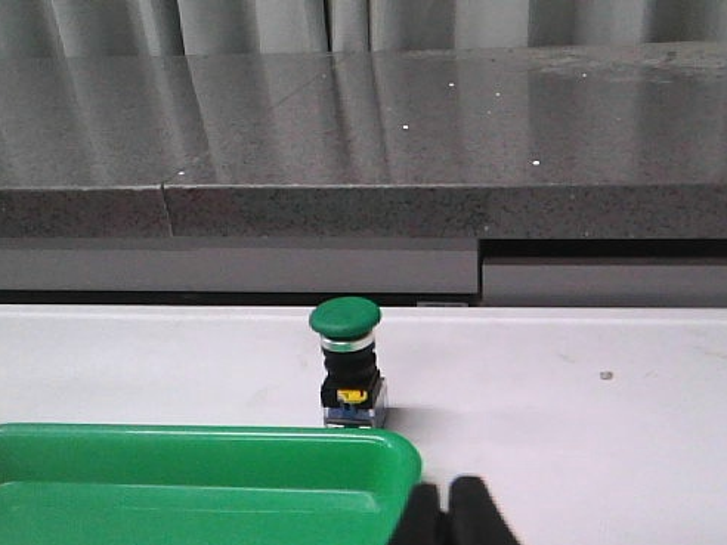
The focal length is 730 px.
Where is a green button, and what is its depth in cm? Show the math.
Position in the image: (342, 318)
Edge pixels: (309, 318), (380, 318)
Size in pixels = 380 − 309 = 71 px
True size ≈ 3.7 cm
Depth = focal length × true size / size in pixels = 730 × 3.7 / 71 = 38.0 cm
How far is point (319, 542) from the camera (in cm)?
34.6
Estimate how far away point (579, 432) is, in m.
0.415
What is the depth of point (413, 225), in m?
0.517
